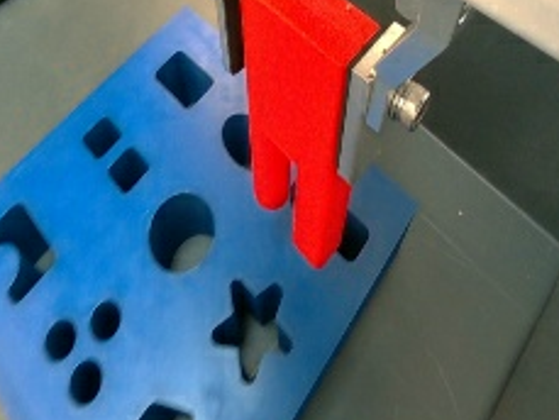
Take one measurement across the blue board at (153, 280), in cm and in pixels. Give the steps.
True size ≈ 22.9 cm
Edges: (20, 167), (301, 406)
Apparent size = √((301 − 20)² + (406 − 167)²) = 369 px
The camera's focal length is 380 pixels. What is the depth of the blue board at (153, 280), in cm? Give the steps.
Depth = focal length × true size ÷ apparent size = 380 × 22.9 ÷ 369 = 23.6 cm
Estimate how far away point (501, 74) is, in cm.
26.4
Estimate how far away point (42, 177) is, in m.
0.27
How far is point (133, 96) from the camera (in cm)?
29.4
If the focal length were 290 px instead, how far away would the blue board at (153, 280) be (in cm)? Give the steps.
Depth = focal length × true size ÷ apparent size = 290 × 22.9 ÷ 369 = 18.0 cm
